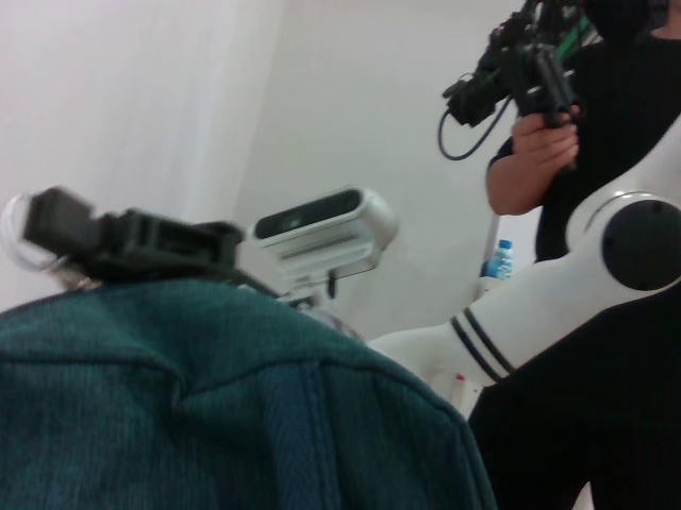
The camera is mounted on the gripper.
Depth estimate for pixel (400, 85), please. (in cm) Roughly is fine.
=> 159 centimetres
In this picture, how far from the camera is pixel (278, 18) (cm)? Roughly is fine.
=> 154 centimetres
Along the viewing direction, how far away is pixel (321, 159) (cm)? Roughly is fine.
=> 158 centimetres
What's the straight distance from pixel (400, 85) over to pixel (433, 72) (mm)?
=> 87 millimetres
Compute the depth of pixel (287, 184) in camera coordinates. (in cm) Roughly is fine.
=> 157 centimetres
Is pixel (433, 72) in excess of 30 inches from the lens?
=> Yes
